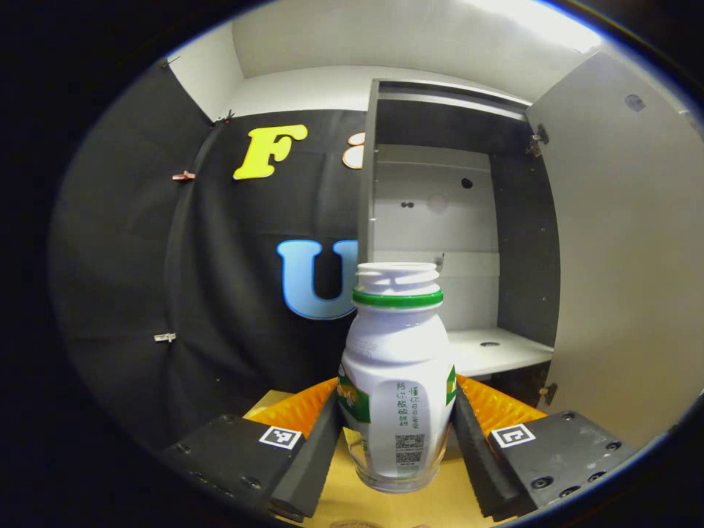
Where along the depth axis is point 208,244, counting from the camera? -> ~0.785m
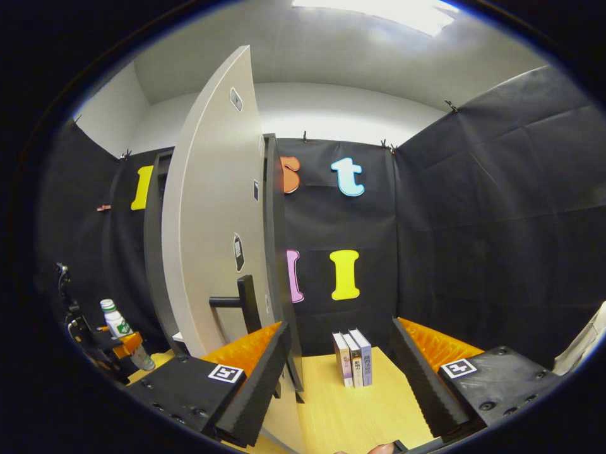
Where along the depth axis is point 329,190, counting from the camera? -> ~1.187m
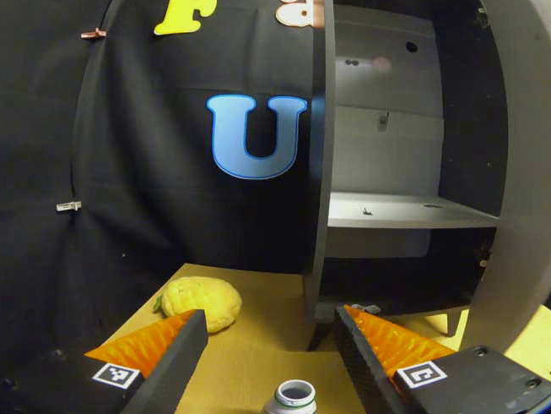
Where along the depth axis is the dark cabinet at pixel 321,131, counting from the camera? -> ~0.394m
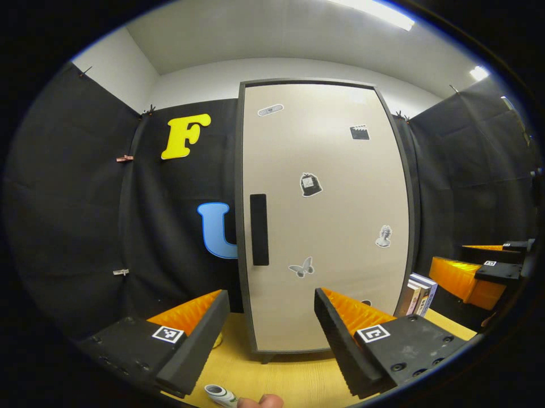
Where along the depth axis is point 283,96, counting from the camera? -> ~0.373m
